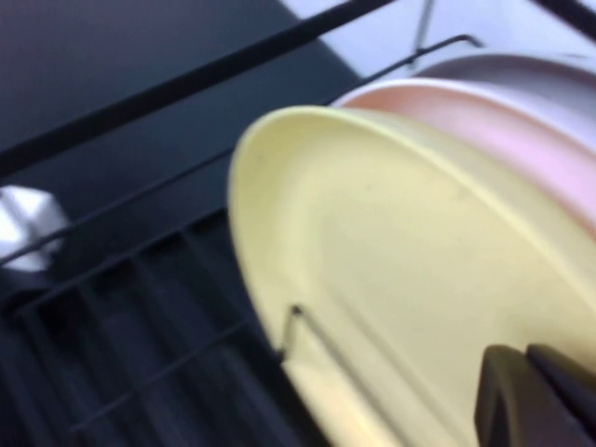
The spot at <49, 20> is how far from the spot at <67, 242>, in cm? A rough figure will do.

19 cm.

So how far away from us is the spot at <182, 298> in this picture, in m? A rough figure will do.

0.28 m.

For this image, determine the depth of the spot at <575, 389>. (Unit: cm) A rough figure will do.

9 cm.

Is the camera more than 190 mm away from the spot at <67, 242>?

Yes.

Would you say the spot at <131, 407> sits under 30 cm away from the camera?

Yes.

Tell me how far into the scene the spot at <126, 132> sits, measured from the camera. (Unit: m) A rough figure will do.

0.35 m.

